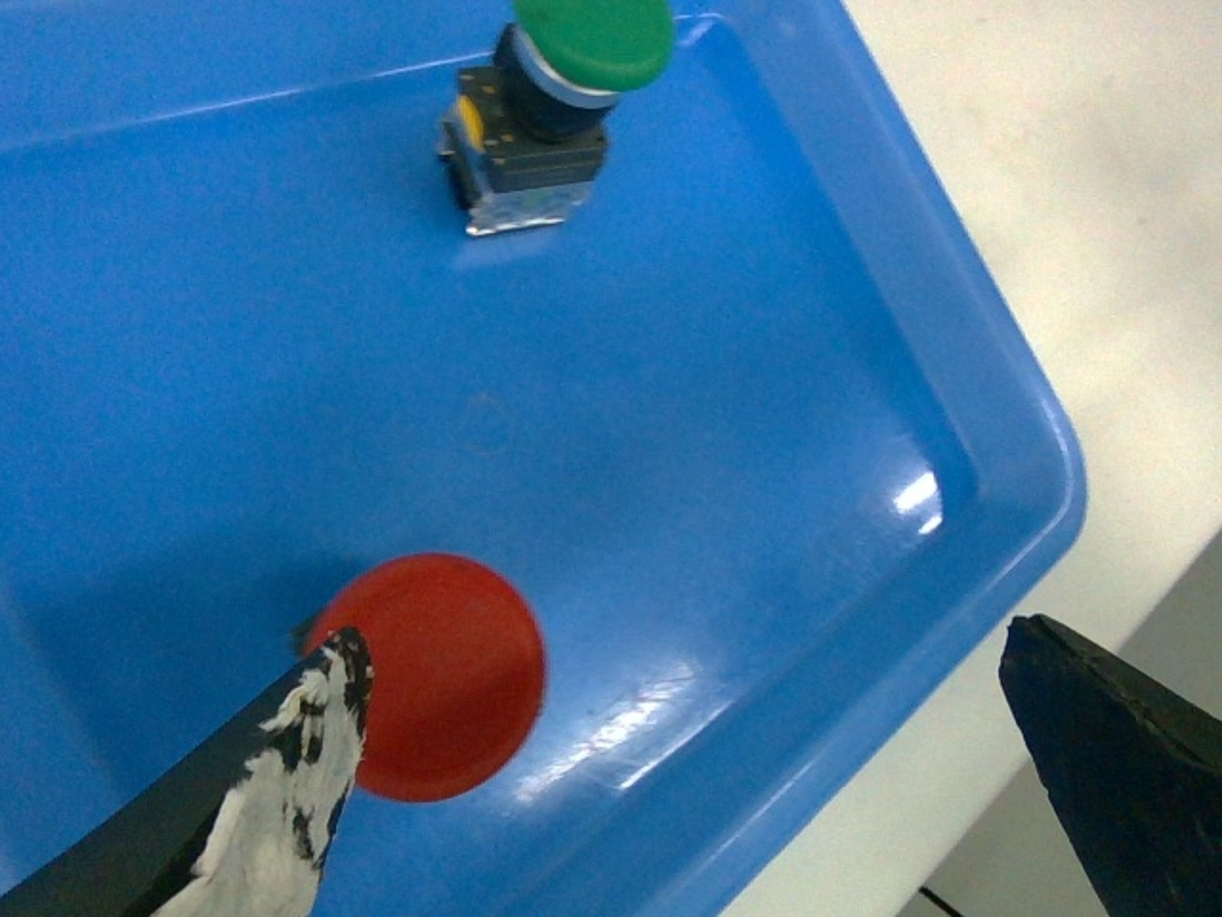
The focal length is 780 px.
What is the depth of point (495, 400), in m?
0.215
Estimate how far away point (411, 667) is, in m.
0.122
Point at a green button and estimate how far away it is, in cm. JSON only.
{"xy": [608, 46], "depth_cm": 16.5}
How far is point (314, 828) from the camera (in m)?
0.084
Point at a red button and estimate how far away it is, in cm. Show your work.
Position in the image: (451, 631)
Opposite edges: (398, 560), (475, 784)
Span in the image = sqrt((475 - 398)^2 + (784 - 560)^2) = 237 px
Physical span ≈ 3.7 cm
Distance = focal length * physical span / span in the image = 780 * 3.7 / 237 = 12.2 cm
